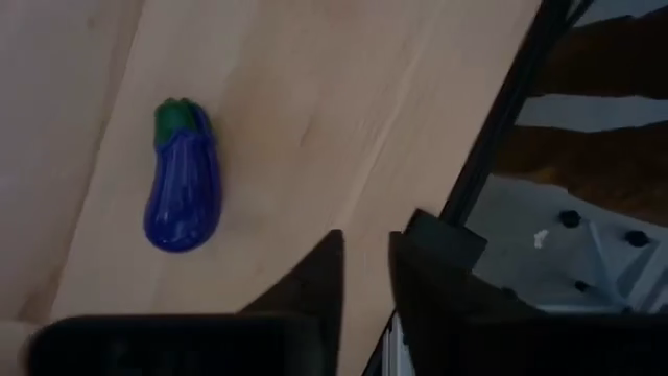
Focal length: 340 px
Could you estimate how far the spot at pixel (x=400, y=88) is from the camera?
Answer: I'd say 194 millimeters.
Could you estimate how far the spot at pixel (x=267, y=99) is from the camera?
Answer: I'd say 181 millimeters.
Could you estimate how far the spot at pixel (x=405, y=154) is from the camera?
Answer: I'd say 206 millimeters.
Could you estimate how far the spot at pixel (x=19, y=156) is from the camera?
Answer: I'd say 165 millimeters.
